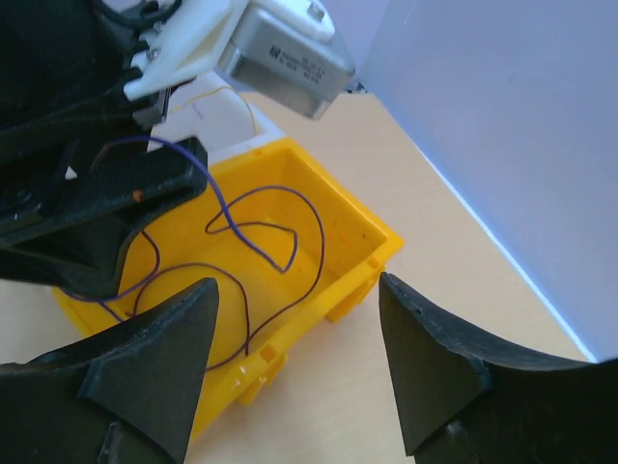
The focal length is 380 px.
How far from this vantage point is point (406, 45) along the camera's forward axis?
0.49m

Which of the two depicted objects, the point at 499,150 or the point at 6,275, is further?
the point at 499,150

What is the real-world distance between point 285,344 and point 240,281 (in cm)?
10.4

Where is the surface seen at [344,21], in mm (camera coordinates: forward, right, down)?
(480, 42, -269)

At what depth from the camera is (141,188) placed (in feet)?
0.41

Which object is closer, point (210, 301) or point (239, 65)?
point (239, 65)

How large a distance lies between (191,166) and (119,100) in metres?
0.03

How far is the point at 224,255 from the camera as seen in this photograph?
0.29 metres

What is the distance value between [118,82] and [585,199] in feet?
1.20

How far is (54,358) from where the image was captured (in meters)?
0.07

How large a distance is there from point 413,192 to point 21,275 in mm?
356

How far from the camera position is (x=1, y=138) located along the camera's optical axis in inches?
4.59

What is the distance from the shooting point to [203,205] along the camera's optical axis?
0.26 meters

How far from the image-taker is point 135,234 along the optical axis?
0.15 meters

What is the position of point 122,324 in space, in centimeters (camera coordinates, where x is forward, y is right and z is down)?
(9.6, -4.8, 2.3)

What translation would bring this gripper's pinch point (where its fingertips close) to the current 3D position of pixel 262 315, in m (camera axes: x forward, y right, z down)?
(0.125, -0.030, 0.039)

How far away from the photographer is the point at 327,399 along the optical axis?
0.25 m

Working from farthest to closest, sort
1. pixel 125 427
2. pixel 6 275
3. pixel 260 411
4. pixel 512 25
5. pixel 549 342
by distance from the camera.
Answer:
pixel 512 25 → pixel 549 342 → pixel 260 411 → pixel 6 275 → pixel 125 427

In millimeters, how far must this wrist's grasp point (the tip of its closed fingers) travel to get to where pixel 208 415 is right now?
75

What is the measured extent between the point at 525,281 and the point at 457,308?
0.10m

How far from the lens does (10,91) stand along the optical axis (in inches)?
4.51

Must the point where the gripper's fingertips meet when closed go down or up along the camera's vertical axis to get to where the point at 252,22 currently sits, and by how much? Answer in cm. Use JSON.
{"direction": "up", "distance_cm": 7.8}

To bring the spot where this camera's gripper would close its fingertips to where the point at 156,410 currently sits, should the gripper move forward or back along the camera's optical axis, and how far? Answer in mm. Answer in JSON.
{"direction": "back", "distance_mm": 60}

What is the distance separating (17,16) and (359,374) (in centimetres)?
25.5

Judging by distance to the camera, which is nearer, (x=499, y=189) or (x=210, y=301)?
(x=210, y=301)

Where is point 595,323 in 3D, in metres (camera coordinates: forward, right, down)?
(0.333, 0.251, 0.078)

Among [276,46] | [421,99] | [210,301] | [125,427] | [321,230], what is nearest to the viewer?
[125,427]
